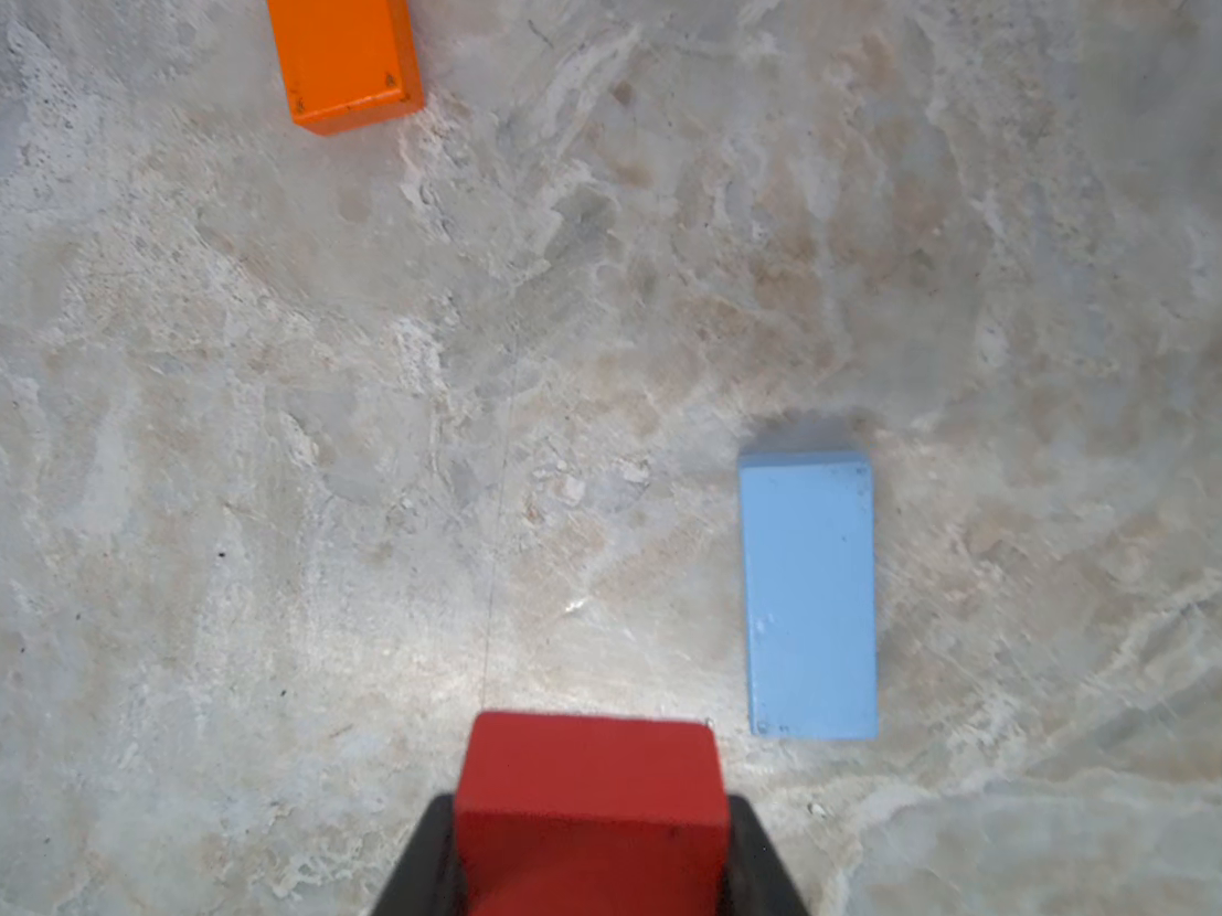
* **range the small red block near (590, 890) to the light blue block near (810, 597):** 0.100 metres
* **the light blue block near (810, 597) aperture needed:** 0.028 metres
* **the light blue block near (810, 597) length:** 0.062 metres
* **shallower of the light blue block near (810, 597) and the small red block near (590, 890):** The small red block
